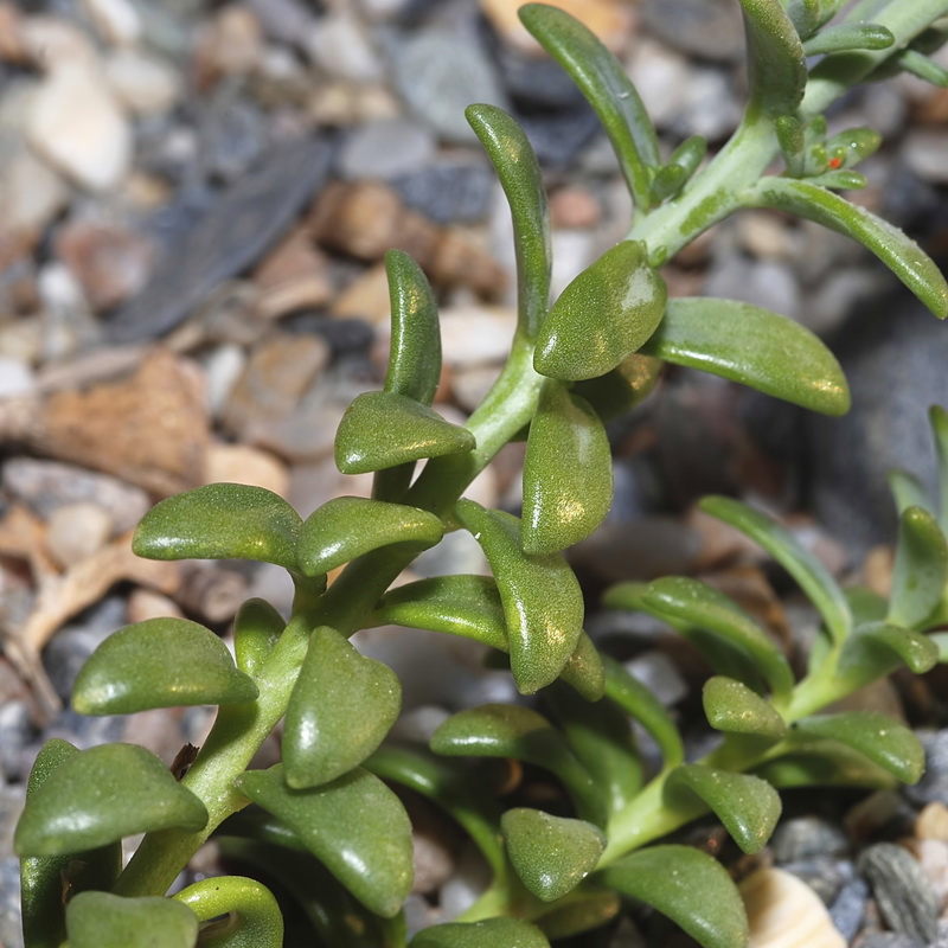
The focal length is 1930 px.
max dimension of the thick leaf at 521,210	17mm
distance from camera to the small rock at 901,890	159mm
the thick leaf at 521,210 ↔ the small rock at 901,890 distance	65mm
the thick leaf at 521,210 camera range	139mm
